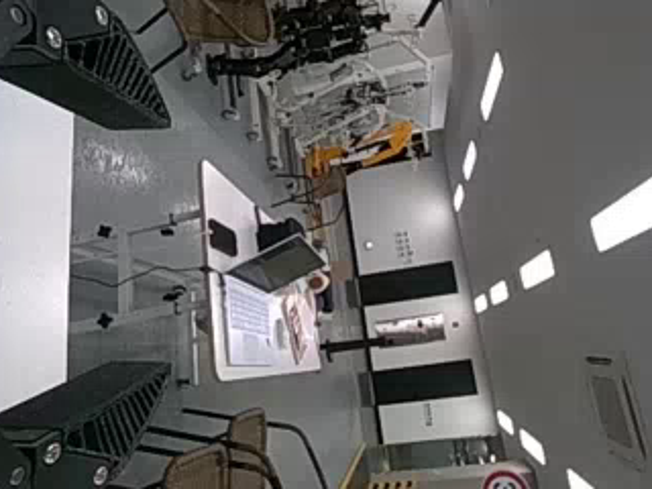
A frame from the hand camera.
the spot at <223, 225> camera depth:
125.4 cm.
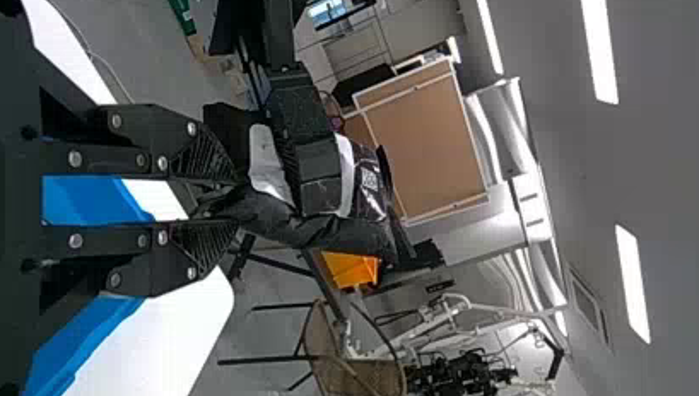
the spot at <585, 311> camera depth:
480.9 cm.
